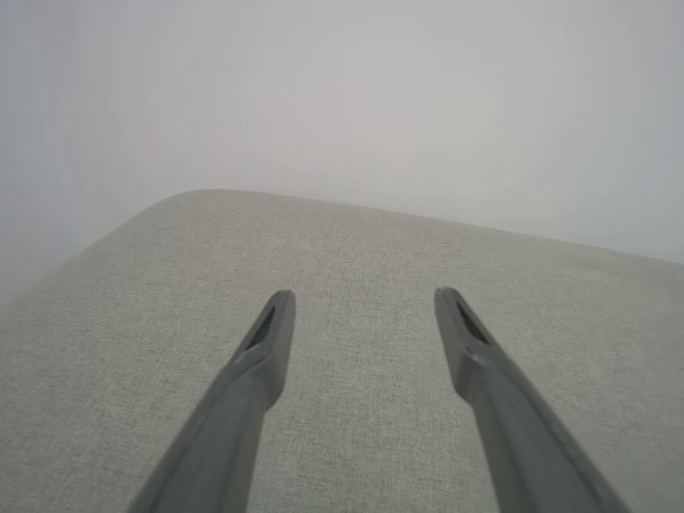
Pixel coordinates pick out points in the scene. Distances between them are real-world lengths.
I'm wondering how far the point at (277, 256) is from the point at (287, 125).
Answer: Around 32.6 cm
Give me the depth of the point at (360, 293).
Answer: Around 30.4 cm
Along the viewing direction, how far away is the point at (243, 383)?
Answer: Around 8.0 cm
Does the point at (287, 125) appear closer to the camera than the point at (653, 437) in this picture?
Answer: No
What is the distance between the point at (360, 293) and the point at (144, 422), measured point to point?
Answer: Around 17.4 cm
